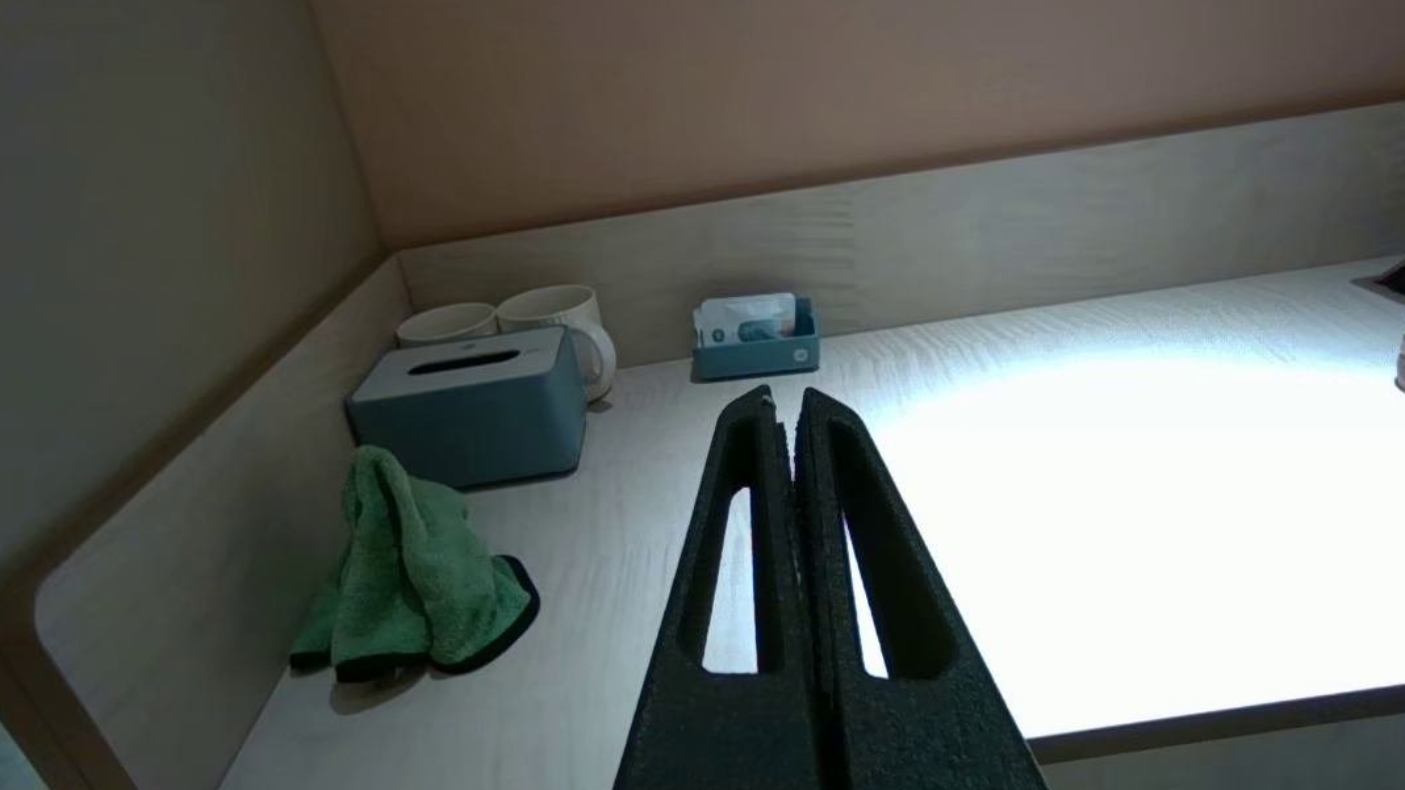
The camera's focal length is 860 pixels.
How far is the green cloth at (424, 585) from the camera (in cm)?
49.8
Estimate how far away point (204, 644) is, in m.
0.438
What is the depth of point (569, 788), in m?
0.407
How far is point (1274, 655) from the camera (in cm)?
41.9
